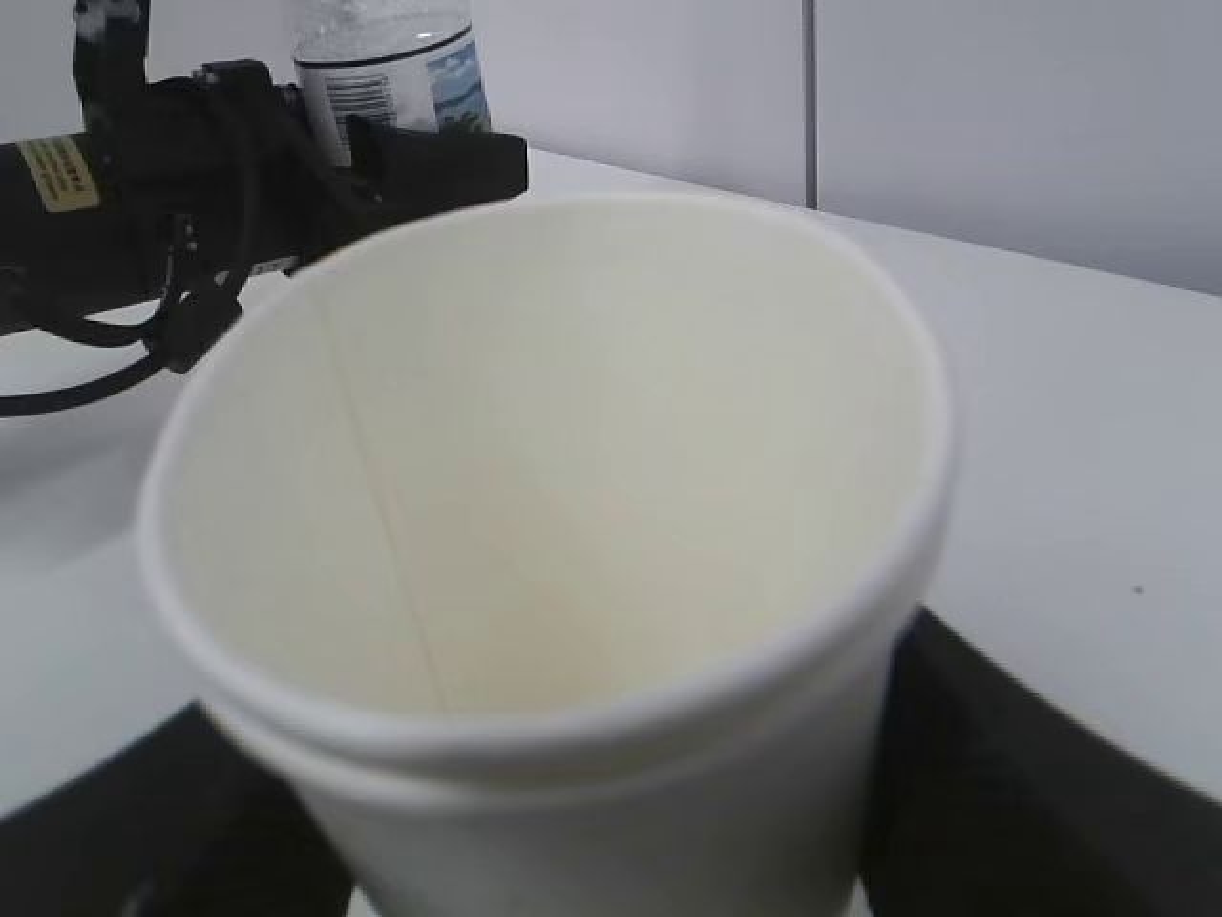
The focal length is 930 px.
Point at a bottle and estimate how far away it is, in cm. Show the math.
Position in the image: (388, 62)
Edge pixels: (302, 86), (476, 52)
Span in the image = sqrt((476 - 302)^2 + (86 - 52)^2) = 177 px
Actual span ≈ 6.2 cm
Depth = focal length * actual span / span in the image = 930 * 6.2 / 177 = 32.6 cm
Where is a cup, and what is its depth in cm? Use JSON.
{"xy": [545, 516], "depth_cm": 13.3}
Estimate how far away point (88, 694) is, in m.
0.295
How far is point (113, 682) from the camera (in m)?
0.297
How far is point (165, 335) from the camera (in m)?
0.308
